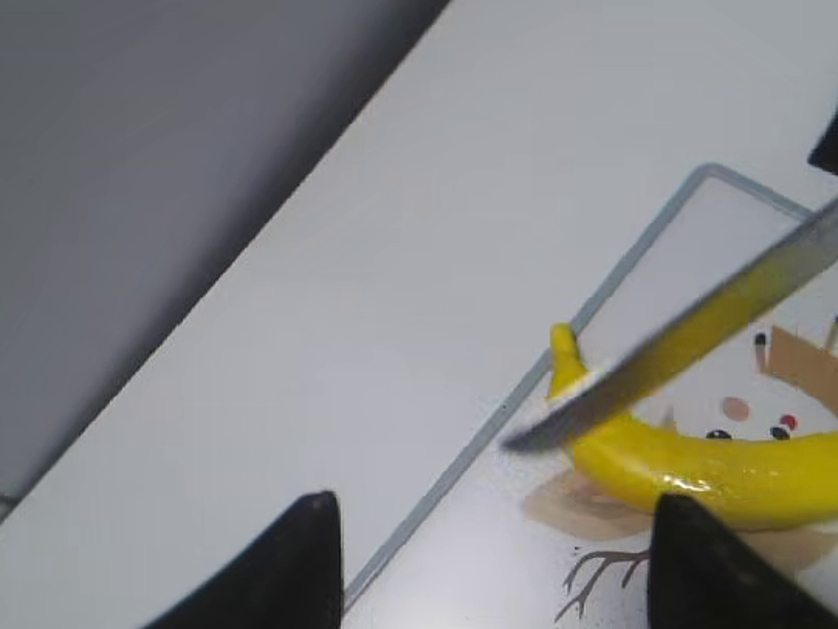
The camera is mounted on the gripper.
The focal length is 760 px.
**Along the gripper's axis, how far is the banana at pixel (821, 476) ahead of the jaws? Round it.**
17 cm.

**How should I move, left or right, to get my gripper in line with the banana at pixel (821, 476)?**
Right, no doubt.

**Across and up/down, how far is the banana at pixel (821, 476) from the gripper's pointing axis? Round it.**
It's 13 cm to the right and 8 cm down in the gripper's frame.

